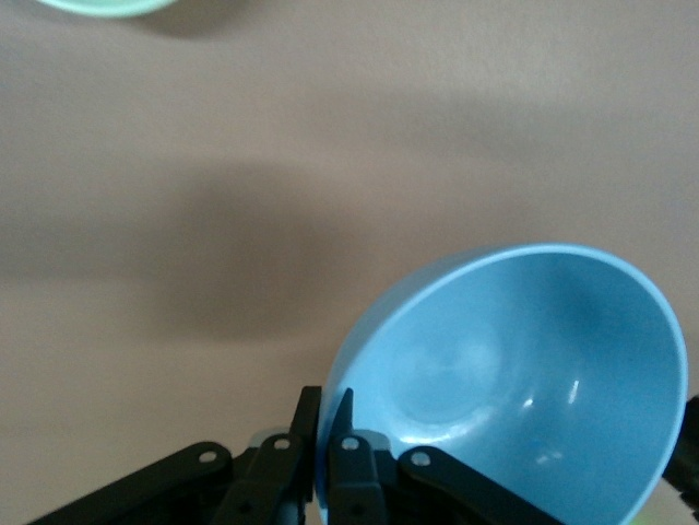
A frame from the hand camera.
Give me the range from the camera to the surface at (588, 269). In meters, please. 0.15 meters from the camera.
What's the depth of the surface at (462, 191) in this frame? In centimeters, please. The surface at (462, 191) sits about 32 centimeters away.
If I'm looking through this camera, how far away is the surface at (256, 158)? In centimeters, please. The depth is 28 centimeters.
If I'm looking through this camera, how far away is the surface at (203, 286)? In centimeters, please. The surface at (203, 286) sits about 31 centimeters away.
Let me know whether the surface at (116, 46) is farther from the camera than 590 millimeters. no
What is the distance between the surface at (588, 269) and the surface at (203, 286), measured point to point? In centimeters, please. My estimate is 25 centimeters.
